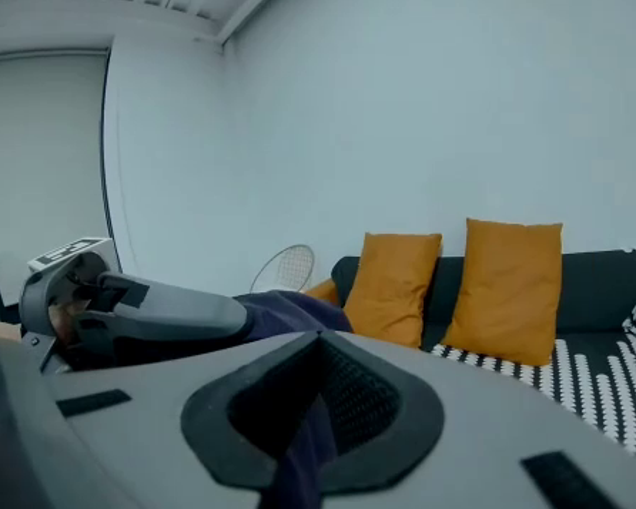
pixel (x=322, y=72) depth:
101.1 centimeters
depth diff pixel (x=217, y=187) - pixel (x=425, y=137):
74.0 centimeters
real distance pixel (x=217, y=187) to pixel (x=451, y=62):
171.5 centimeters
